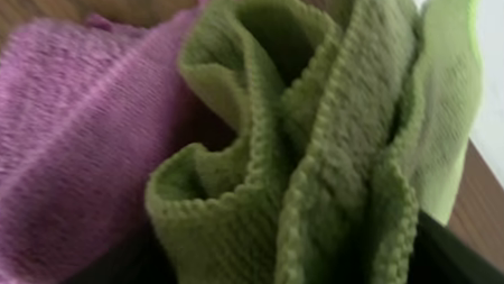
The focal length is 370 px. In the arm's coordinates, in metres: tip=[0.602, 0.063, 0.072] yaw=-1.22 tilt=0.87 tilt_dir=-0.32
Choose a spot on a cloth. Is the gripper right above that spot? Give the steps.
Cloth: pixel (344, 90)
Spot straight below the gripper: (287, 220)
Offset right in the image ~ -0.006 m (measured parallel to the ground, though from here the point appears right of the landing spot)
Offset up in the image ~ 0.030 m
Image right, in the arm's axes = (cos(yaw), sin(yaw)) = (cos(-1.22), sin(-1.22)) = (0.344, -0.939)
Image up, in the arm's axes = (-sin(yaw), cos(yaw)) = (0.939, 0.344)
Move = offset right * image right + offset up * image up = -0.006 * (0.344, -0.939) + 0.030 * (0.939, 0.344) = (0.026, 0.016) m
Goal = tip + move = (0.602, 0.063) + (0.026, 0.016) = (0.628, 0.079) m
Distance to move = sqrt(0.026**2 + 0.016**2) = 0.031 m
Lined up (within 0.02 m)? 0.031 >= 0.02, so no
